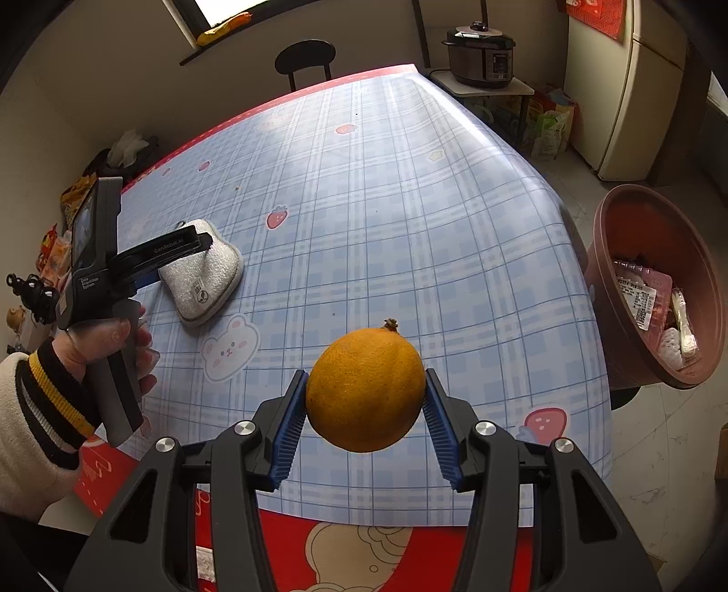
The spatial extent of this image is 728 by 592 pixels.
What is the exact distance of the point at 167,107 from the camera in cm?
87.0

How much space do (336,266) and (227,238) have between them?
0.493ft

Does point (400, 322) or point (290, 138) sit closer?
point (400, 322)

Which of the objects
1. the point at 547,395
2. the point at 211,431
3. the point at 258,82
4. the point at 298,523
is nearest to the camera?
the point at 547,395

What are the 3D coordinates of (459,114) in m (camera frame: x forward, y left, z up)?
(0.250, -0.110, 0.211)

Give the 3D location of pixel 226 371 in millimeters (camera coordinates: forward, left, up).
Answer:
(218, 118, -60)

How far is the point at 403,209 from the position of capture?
0.237 meters

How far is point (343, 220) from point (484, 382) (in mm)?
182

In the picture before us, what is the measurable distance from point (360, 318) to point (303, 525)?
16.4cm

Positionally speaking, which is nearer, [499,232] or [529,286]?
[529,286]

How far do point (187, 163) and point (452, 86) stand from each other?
3.354ft

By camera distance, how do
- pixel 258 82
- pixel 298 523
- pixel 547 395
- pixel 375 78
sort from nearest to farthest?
1. pixel 547 395
2. pixel 298 523
3. pixel 375 78
4. pixel 258 82

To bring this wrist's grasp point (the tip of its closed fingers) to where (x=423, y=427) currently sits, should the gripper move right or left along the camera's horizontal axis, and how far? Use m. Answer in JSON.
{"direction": "right", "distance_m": 0.037}

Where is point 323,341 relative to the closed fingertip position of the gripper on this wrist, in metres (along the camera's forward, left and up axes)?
(0.078, 0.030, 0.008)

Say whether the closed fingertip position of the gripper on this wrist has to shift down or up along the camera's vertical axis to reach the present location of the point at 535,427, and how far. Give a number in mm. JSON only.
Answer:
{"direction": "down", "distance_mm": 34}

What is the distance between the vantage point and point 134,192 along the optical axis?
0.504 meters

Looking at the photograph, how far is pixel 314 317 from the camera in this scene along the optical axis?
0.217 meters

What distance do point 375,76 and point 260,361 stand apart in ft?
1.668

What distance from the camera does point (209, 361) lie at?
227 millimetres

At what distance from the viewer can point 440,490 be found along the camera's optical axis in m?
0.141

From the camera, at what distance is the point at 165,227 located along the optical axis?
35.4 cm

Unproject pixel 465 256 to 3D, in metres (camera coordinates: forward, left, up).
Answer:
(0.192, -0.075, 0.033)

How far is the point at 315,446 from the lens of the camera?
0.176 m

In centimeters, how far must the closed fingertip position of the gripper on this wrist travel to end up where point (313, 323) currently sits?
9.7

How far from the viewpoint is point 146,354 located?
18.1 cm

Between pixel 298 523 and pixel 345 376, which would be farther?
pixel 298 523
